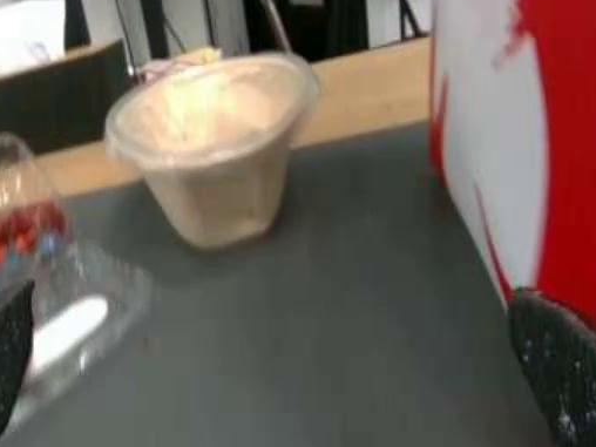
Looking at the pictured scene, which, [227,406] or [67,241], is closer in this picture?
[227,406]

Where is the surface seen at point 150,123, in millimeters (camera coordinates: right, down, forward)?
(-129, -65, 484)

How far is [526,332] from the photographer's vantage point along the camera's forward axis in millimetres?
123

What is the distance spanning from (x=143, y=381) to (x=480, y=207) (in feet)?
0.62

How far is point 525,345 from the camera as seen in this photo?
124 mm

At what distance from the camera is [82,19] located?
89.6cm

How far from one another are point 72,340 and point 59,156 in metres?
0.37

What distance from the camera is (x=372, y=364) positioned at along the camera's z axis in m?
0.30

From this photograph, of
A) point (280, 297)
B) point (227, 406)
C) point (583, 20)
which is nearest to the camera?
point (583, 20)

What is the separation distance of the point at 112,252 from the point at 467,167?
28.2 cm

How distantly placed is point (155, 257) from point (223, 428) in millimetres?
175

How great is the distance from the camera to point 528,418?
0.26 m

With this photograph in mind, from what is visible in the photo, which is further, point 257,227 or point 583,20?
point 257,227

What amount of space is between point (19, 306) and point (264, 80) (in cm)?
39.2

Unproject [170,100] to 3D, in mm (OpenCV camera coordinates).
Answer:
(-115, -82, 503)

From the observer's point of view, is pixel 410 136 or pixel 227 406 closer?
pixel 227 406

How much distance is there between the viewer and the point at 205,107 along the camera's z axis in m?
0.51

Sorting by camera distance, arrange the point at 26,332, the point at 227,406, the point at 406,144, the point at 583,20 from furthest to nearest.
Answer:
1. the point at 406,144
2. the point at 227,406
3. the point at 583,20
4. the point at 26,332

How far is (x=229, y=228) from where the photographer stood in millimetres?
413

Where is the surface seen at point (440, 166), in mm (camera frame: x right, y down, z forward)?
(88, -26, 375)

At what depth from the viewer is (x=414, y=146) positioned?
49.5cm

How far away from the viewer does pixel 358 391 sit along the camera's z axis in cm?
28.4

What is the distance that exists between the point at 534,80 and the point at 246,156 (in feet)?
0.65
